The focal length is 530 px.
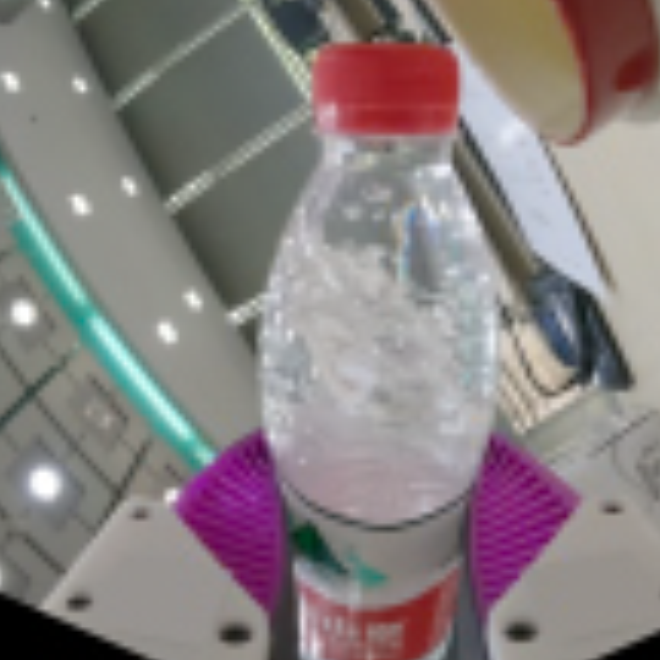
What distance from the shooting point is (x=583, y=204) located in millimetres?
422

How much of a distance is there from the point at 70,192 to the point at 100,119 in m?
1.46

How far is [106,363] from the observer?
3.30 meters

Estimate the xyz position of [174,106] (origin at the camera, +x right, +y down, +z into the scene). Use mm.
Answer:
(-1671, -2238, 5045)

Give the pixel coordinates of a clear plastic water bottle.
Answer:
(375,345)

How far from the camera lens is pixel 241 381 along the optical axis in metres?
4.90

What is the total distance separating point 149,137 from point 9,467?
13.362 feet

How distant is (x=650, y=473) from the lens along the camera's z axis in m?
0.57

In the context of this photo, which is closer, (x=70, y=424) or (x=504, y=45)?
(x=504, y=45)

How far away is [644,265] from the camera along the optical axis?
362 mm

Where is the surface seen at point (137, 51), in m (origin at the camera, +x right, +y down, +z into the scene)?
(-2.159, -2.865, 4.922)

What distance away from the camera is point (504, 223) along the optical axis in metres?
1.73

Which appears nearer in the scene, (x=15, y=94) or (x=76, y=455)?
(x=76, y=455)

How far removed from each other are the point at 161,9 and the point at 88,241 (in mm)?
2929

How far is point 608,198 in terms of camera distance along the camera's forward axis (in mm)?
352

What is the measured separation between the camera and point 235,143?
199.99 inches

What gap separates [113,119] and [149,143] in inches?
19.13

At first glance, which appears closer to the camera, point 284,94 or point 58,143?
point 58,143
